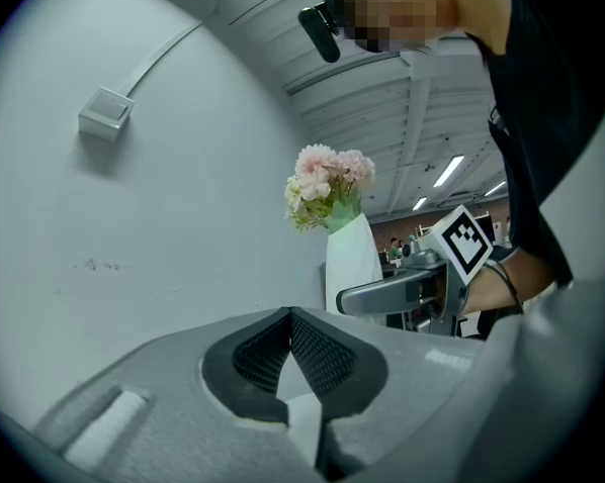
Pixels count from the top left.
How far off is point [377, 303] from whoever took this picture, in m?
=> 0.127 meters
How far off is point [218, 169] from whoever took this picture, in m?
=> 0.438 meters
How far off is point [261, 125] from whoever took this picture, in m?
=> 0.735 meters
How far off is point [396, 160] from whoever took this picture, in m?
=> 2.410 meters
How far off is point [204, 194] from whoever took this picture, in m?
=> 0.387 meters
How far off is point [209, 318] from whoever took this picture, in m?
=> 0.336 meters
